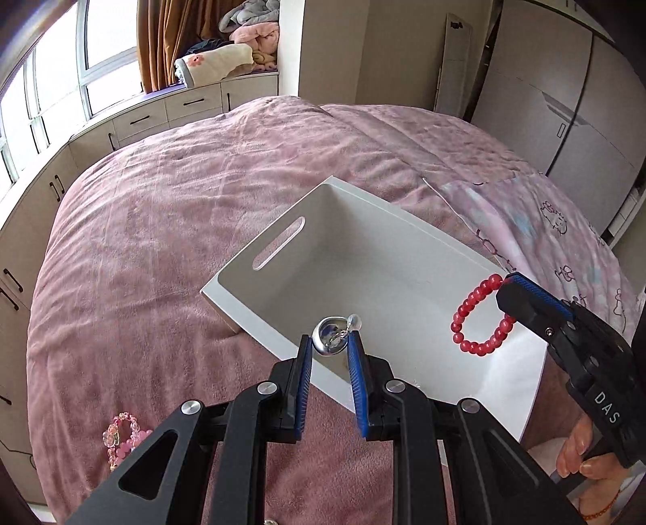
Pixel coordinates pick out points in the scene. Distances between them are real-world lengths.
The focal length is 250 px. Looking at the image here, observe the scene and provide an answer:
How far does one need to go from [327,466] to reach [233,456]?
19.3 cm

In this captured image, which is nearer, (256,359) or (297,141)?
(256,359)

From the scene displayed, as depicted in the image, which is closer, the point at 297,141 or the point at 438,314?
the point at 438,314

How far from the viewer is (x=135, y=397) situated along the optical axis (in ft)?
0.626

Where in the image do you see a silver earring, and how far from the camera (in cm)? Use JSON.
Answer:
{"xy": [328, 340], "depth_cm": 12.3}

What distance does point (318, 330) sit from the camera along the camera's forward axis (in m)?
0.124

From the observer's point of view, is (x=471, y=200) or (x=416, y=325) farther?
(x=471, y=200)

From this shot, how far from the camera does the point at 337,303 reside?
291 mm

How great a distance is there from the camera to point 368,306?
0.290 m

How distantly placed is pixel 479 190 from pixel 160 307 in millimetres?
658

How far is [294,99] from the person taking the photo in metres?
0.575

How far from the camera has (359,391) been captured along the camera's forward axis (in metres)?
0.080

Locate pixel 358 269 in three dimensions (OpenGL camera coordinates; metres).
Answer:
(0.043, 0.012, -0.316)

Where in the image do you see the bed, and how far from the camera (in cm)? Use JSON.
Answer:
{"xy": [162, 210], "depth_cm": 34.3}

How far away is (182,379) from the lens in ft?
0.707

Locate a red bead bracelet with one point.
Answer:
(479, 317)

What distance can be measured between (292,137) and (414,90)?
5.372 ft

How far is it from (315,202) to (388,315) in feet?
0.504

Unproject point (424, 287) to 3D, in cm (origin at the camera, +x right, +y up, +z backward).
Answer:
(11.5, -1.0, -27.4)

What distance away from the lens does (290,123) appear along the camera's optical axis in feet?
1.598

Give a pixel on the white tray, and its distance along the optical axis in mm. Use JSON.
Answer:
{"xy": [404, 259], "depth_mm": 264}
